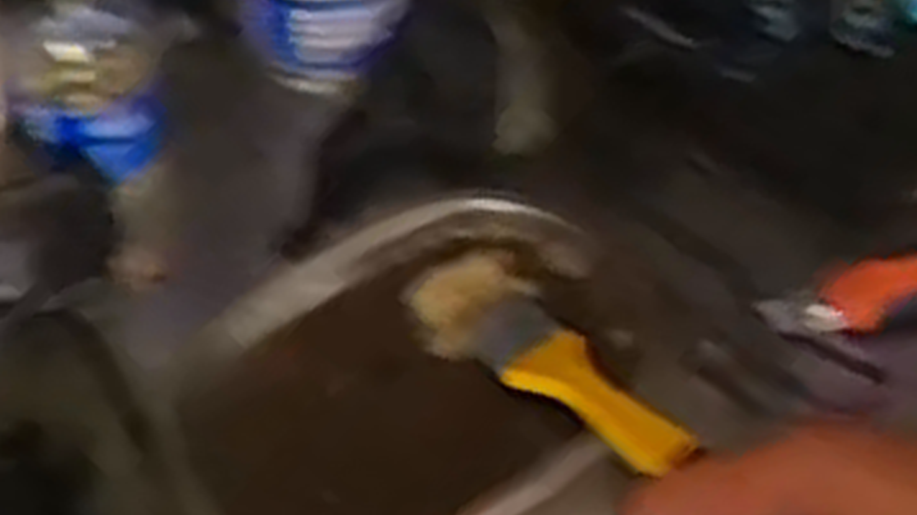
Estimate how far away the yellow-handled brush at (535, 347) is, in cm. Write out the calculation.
Edges: (432, 265), (664, 473)
Actual size parallel to the image plane: about 13.2 cm
Size in pixels = sqrt((664 - 432)^2 + (473 - 265)^2) = 312 px
Focal length: about 1770 px
Distance from the camera = focal length * actual size / size in pixels = 1770 * 13.2 / 312 = 74.9 cm
